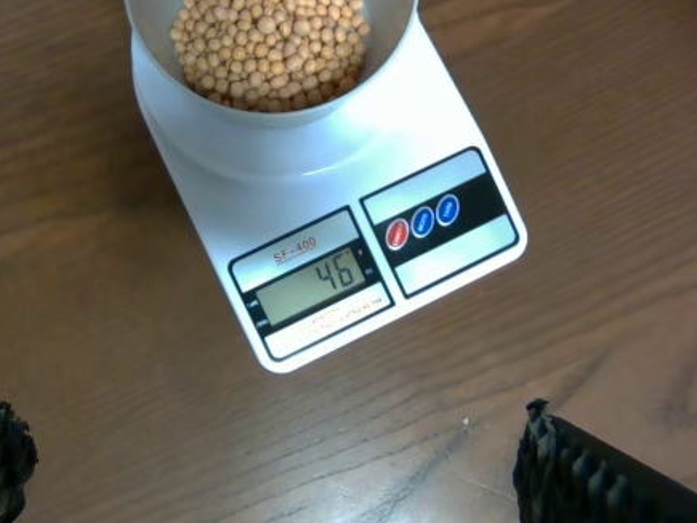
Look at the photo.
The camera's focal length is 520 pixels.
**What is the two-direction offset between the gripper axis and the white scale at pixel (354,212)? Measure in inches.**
right by 1.5 in / down by 0.8 in

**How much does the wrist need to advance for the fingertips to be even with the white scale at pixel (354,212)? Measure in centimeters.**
around 17.2 cm

